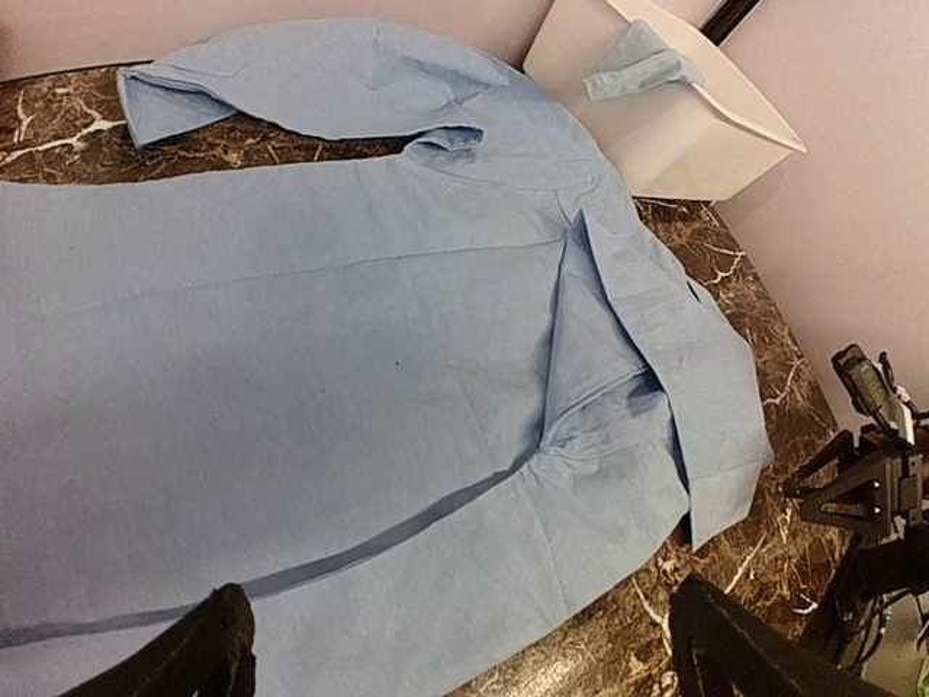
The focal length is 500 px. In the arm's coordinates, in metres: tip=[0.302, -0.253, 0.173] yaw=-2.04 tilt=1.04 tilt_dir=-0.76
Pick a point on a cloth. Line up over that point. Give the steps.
Cloth: pixel (414, 392)
Where the gripper would land: (322, 616)
Gap right in the picture ~ 0.044 m
Gap up in the picture ~ 0.130 m
Picture right, in the arm's axes = (cos(yaw), sin(yaw)) = (cos(-2.04), sin(-2.04)) = (-0.452, -0.892)
Picture up, in the arm's axes = (-sin(yaw), cos(yaw)) = (0.892, -0.452)
Move = gap right * picture right + gap up * picture up = 0.044 * (-0.452, -0.892) + 0.130 * (0.892, -0.452) = (0.096, -0.098) m
Goal = tip + move = (0.302, -0.253) + (0.096, -0.098) = (0.398, -0.351) m
Distance to move = sqrt(0.096**2 + (-0.098)**2) = 0.137 m
Already lined up (within 0.02 m)? 0.137 >= 0.02, so no
